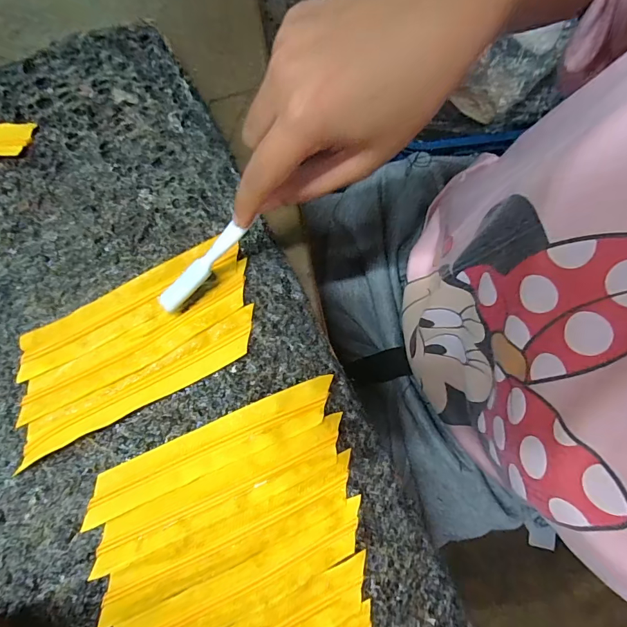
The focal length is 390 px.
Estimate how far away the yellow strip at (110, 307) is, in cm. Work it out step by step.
Endpoints: (19, 343), (213, 243)
Actual size ≈ 15.1 cm
Apparent size = √((213 - 19)² + (343 - 243)²) = 218 px
Distance from the camera = focal length × actual size / apparent size = 390 × 15.1 / 218 = 27.0 cm
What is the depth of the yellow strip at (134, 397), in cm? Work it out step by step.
Endpoints: (24, 452), (251, 328)
Actual size ≈ 17.1 cm
Apparent size = √((251 - 24)² + (452 - 328)²) = 259 px
Distance from the camera = focal length × actual size / apparent size = 390 × 17.1 / 259 = 25.7 cm
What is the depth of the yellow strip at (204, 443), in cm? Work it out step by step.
Endpoints: (89, 505), (329, 387)
Actual size ≈ 17.4 cm
Apparent size = √((329 - 89)² + (505 - 387)²) = 267 px
Distance from the camera = focal length × actual size / apparent size = 390 × 17.4 / 267 = 25.4 cm
